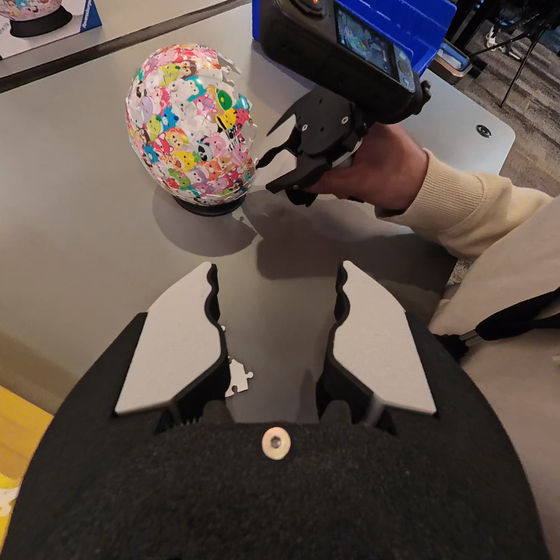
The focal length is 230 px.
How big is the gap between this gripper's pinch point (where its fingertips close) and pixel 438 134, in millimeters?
489

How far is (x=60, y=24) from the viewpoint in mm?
320

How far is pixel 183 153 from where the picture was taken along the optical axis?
186mm

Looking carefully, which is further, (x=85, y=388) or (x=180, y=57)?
(x=180, y=57)

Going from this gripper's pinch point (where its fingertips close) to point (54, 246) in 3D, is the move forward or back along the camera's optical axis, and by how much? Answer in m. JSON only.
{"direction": "forward", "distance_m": 0.093}

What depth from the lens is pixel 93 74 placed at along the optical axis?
0.32m

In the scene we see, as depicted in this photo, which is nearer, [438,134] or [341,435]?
[341,435]

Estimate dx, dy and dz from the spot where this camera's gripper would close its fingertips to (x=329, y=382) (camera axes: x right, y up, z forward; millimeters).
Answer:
(17, -42, -68)

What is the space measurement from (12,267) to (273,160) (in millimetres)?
270

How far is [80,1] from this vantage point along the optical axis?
322mm

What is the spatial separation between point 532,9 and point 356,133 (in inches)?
146.24

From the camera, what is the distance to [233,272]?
0.873 ft

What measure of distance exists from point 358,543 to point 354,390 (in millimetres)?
32

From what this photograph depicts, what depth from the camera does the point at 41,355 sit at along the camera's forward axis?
0.670 feet

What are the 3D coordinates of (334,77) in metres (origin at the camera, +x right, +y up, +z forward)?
(0.035, 0.130, 0.150)

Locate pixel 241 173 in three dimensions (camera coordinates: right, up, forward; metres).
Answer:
(-0.035, 0.098, 0.214)

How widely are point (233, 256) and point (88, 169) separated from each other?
0.20 m

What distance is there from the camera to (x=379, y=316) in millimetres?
87

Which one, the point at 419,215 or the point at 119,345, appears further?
the point at 419,215

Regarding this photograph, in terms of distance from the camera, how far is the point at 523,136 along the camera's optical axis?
1.80m

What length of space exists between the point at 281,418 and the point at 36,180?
36.0 cm

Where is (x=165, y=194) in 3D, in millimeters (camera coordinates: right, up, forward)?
(-137, 103, 282)

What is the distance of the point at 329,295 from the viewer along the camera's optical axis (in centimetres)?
28.0

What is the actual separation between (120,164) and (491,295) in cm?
42.3

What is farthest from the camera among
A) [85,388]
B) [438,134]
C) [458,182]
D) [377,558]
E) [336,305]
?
[438,134]

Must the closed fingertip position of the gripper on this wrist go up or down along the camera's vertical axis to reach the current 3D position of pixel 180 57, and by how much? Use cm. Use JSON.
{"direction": "up", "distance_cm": 15.4}

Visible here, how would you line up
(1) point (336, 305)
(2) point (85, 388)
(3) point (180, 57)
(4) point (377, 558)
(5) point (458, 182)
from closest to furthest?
1. (4) point (377, 558)
2. (2) point (85, 388)
3. (1) point (336, 305)
4. (3) point (180, 57)
5. (5) point (458, 182)
